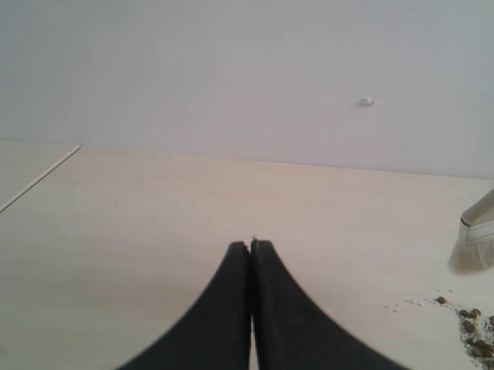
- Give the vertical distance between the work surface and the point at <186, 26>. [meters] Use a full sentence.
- Relative to the work surface, the height of the point at <186, 26> is 0.232 m.
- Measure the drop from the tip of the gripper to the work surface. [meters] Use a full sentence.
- The tool tip's height over the work surface is 0.218 m.
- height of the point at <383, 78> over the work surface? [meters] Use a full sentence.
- The point at <383, 78> is 0.169 m above the work surface.
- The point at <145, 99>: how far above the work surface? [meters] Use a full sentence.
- Measured up from the work surface, the point at <145, 99> is at 0.107 m.
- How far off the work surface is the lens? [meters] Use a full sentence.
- The camera is 0.299 m above the work surface.
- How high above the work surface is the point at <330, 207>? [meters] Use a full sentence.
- Relative to the work surface, the height of the point at <330, 207> is 0.000 m.
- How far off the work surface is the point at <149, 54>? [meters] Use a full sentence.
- Measured up from the work surface, the point at <149, 54> is at 0.184 m.
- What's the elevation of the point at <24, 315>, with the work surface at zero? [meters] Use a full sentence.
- Relative to the work surface, the height of the point at <24, 315> is 0.000 m.
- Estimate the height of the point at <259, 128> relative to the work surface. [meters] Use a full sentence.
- The point at <259, 128> is 0.067 m above the work surface.
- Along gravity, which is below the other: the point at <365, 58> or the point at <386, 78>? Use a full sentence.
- Of the point at <365, 58> and the point at <386, 78>, the point at <386, 78> is lower.
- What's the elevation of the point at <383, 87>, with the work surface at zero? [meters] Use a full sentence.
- Measured up from the work surface, the point at <383, 87> is at 0.153 m.
